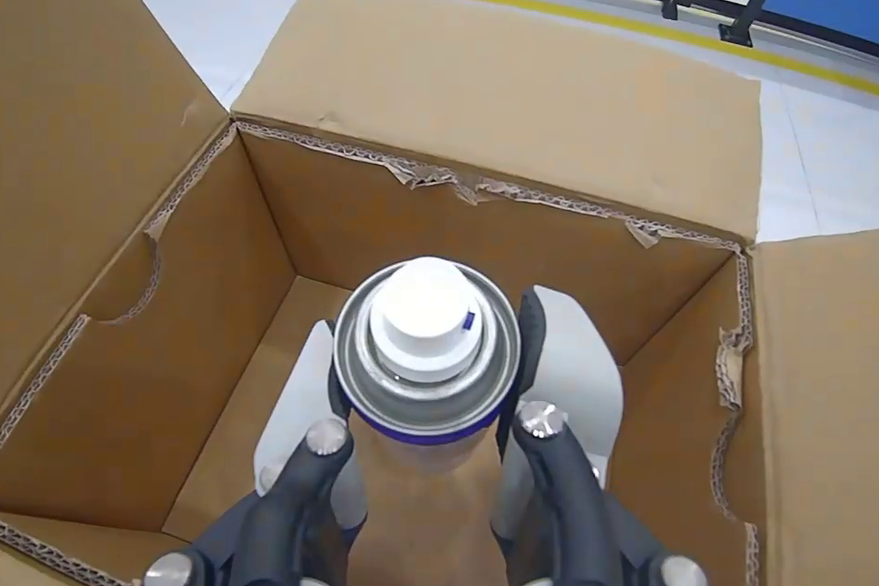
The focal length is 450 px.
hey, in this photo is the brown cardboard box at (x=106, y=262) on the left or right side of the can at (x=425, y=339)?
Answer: left
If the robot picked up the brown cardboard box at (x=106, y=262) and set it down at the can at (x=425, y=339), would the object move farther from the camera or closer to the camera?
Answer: closer
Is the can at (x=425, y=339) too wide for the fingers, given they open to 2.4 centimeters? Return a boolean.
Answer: true
